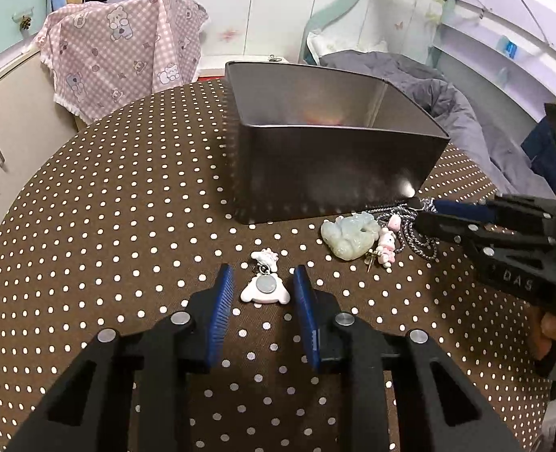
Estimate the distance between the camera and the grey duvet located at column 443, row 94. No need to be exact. 76 cm
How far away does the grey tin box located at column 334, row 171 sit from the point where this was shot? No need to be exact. 13 cm
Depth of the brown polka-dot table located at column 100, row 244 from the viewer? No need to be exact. 12 cm
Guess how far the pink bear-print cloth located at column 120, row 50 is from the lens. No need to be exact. 55 cm
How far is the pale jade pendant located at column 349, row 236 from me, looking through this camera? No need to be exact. 15 cm
